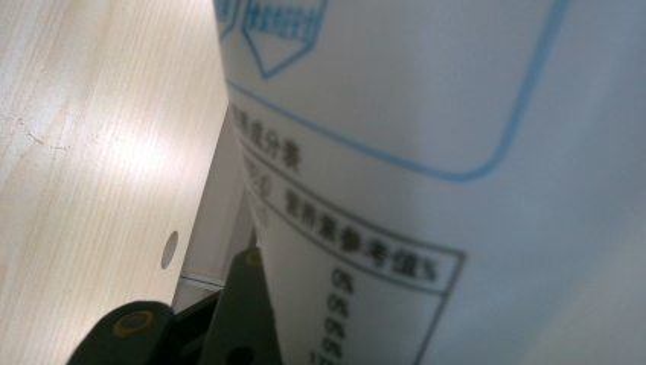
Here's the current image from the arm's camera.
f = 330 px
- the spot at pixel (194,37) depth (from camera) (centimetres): 31.6
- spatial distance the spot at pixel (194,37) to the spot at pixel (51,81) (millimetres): 185
